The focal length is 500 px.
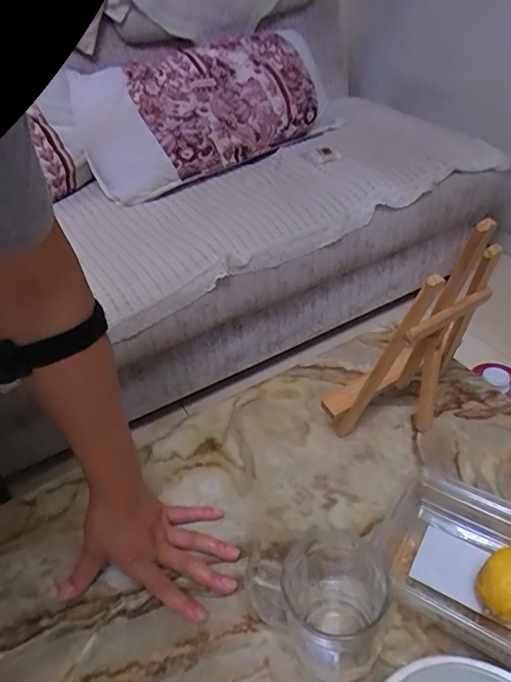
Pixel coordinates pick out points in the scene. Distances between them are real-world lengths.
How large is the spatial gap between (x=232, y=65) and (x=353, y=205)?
513mm

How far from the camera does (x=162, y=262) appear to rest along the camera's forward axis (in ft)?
3.469

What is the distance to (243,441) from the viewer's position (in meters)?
0.612

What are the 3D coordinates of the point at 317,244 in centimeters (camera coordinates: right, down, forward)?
(13.9, -21.7, 111.1)

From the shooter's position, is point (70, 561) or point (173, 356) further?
point (173, 356)

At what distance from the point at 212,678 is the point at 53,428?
806 millimetres

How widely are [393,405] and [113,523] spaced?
1.238ft

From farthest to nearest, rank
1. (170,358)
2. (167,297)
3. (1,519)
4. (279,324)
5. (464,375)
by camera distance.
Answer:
(279,324), (170,358), (167,297), (464,375), (1,519)

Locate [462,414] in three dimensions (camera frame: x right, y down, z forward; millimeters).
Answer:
(259, 92, 619)

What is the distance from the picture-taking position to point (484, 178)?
1.331 m

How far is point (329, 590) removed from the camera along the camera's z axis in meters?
0.435

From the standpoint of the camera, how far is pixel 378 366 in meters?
0.518

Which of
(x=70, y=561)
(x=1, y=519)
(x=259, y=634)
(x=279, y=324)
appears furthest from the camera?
(x=279, y=324)

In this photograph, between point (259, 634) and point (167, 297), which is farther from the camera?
point (167, 297)

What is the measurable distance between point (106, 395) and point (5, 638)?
25.6cm

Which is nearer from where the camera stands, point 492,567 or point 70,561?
point 492,567

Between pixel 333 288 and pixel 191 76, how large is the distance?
65.5 centimetres

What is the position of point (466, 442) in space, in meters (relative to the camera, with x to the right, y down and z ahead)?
(0.248, 0.120, 0.584)

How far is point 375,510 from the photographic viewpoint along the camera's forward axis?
1.734 ft

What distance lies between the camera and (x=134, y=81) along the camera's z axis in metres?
1.240

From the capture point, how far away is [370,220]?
46.63 inches

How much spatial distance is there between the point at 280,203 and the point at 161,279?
14.15 inches

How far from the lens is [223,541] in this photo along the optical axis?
0.511m
